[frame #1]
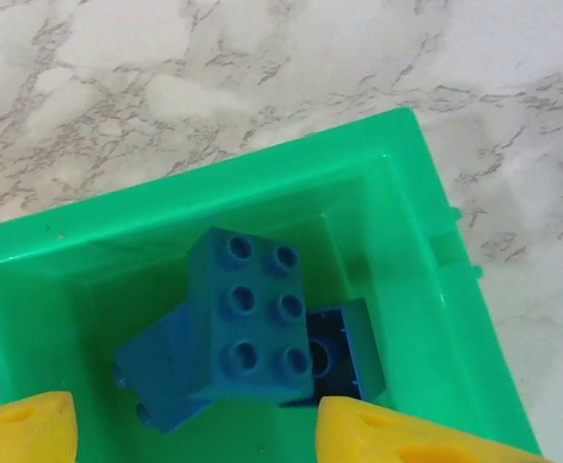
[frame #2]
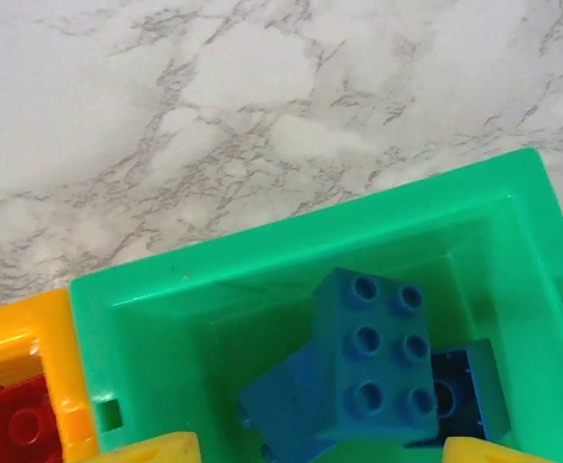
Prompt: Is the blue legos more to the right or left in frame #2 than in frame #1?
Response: Right

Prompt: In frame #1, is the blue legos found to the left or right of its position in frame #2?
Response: Left

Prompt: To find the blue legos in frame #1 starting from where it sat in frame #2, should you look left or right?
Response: Left

